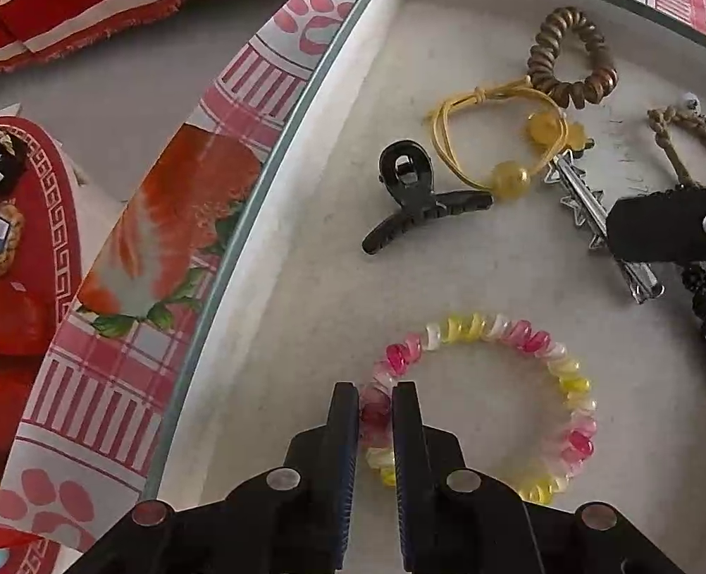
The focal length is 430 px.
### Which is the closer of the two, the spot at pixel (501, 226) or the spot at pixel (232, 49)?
the spot at pixel (501, 226)

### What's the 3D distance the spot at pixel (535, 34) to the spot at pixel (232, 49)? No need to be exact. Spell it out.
eighty-nine centimetres

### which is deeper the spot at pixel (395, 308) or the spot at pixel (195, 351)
the spot at pixel (395, 308)

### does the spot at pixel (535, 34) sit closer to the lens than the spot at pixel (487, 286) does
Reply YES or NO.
NO

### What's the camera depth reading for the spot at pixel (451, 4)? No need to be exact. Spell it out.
seventeen centimetres

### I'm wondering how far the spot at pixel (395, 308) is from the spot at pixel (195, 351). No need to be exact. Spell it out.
six centimetres

